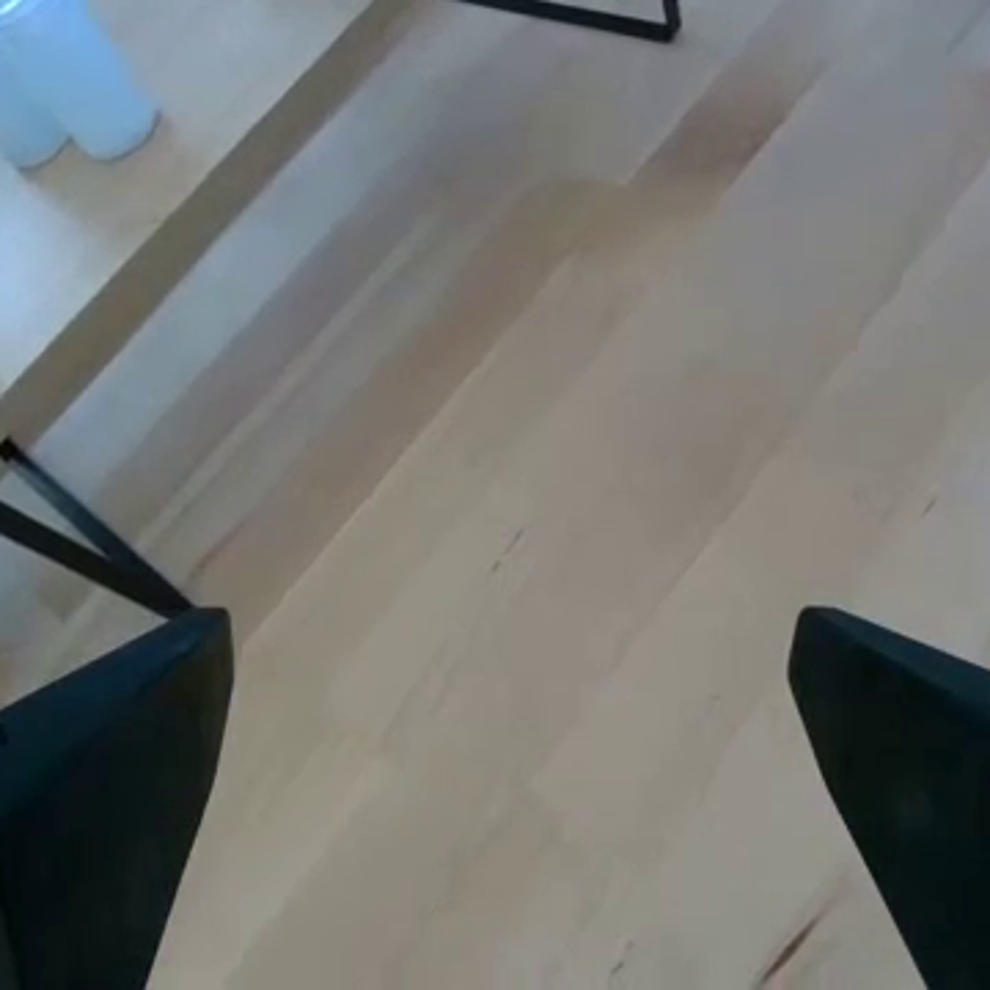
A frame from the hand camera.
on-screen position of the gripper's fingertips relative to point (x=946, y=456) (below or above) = below
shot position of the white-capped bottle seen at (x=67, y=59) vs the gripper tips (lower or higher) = higher
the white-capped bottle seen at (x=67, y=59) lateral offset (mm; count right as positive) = -140
